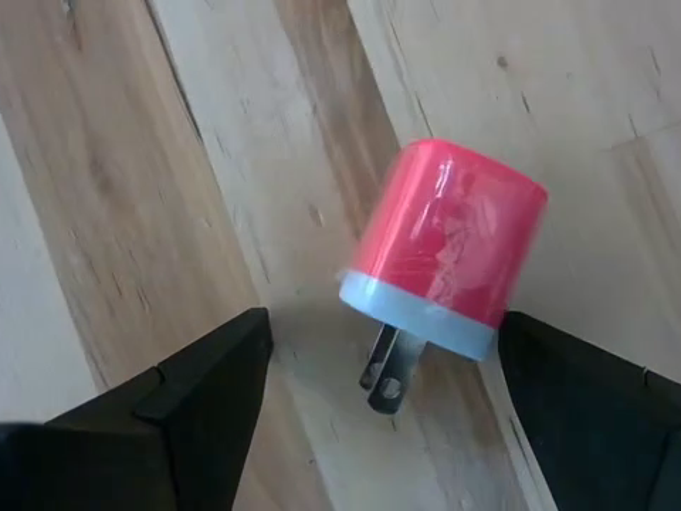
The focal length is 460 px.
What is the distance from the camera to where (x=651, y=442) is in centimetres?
6.1

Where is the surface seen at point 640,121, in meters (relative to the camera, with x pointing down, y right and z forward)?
(-0.030, 0.067, 0.101)

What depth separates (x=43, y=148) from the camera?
0.10 metres

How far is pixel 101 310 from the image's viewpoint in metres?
0.10

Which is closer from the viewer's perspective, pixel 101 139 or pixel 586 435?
pixel 586 435

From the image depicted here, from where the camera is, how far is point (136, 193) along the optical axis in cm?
9.9

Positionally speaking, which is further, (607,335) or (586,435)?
(607,335)

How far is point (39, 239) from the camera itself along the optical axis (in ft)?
0.32

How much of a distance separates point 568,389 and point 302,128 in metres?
0.07

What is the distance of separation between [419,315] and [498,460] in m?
0.05

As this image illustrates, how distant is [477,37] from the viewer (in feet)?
0.33

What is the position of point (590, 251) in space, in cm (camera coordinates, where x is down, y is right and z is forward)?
(-0.1, 5.5, 10.1)

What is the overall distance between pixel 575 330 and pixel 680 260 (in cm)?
2.8

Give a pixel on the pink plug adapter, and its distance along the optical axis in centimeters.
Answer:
(443, 256), 7.2 centimeters

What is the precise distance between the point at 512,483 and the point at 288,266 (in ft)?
0.23

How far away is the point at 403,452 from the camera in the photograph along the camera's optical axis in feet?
0.33

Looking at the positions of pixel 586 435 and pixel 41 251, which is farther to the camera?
pixel 41 251

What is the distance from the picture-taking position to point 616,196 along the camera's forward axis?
0.10 metres
